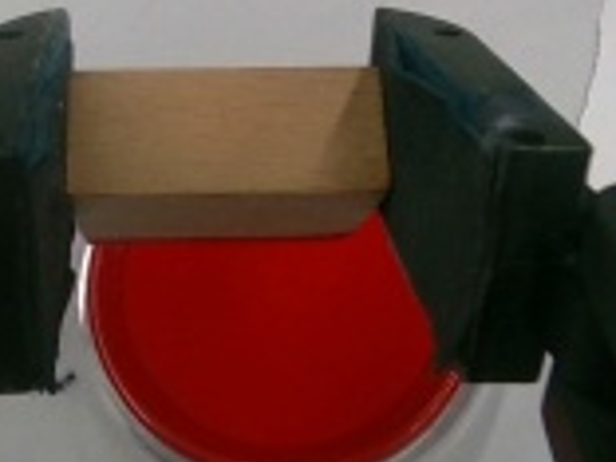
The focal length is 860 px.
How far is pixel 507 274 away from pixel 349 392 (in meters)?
0.085

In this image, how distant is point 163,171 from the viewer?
0.287ft

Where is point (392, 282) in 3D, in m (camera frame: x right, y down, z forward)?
(0.015, 0.009, 0.167)

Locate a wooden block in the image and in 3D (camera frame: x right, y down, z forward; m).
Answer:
(227, 152), at (-0.009, -0.008, 0.089)

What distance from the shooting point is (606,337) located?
0.241ft

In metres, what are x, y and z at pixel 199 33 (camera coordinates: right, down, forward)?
(-0.027, -0.048, 0.204)

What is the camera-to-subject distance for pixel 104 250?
16.8 cm

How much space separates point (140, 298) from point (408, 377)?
0.052m

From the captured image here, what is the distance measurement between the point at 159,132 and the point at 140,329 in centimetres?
8.2

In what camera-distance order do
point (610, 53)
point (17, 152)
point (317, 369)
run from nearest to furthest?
point (17, 152) < point (317, 369) < point (610, 53)

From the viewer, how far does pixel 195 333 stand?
164 mm

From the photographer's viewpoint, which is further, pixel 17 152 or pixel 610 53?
pixel 610 53

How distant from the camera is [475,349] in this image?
0.273 feet

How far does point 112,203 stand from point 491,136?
0.038 meters

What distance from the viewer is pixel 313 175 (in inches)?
3.56

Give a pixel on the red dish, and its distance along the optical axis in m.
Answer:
(270, 357), 0.163 m

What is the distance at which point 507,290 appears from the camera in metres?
0.080

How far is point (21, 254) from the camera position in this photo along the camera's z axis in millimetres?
72
